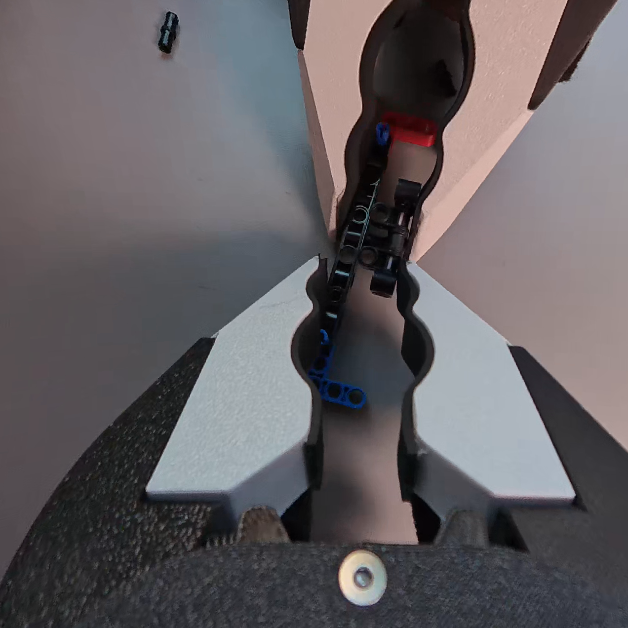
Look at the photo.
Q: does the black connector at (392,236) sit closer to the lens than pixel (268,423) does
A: Nope
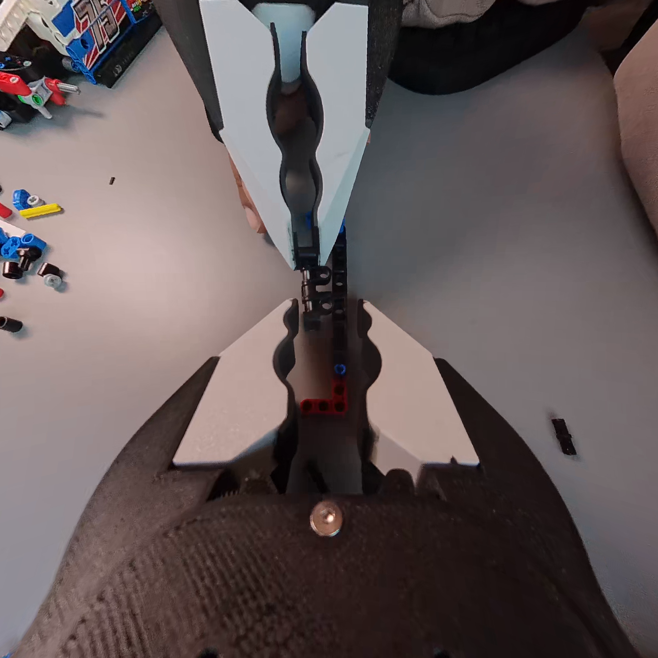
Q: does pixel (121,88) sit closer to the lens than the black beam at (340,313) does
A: Nope
